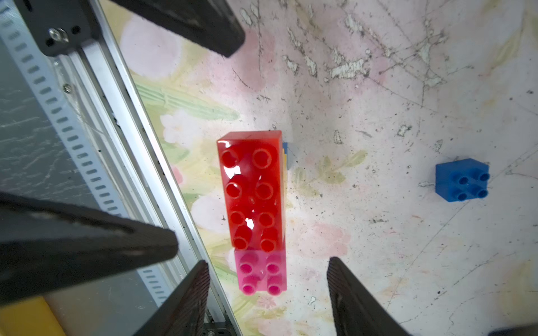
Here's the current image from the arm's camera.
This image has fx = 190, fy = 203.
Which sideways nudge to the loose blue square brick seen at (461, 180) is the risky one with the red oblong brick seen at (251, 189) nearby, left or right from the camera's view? Left.
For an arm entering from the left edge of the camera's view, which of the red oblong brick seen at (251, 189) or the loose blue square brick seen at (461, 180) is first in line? The red oblong brick.
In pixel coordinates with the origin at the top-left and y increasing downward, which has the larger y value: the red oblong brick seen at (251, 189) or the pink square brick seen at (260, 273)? The pink square brick.
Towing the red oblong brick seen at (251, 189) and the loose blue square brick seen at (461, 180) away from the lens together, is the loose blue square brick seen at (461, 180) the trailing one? No.
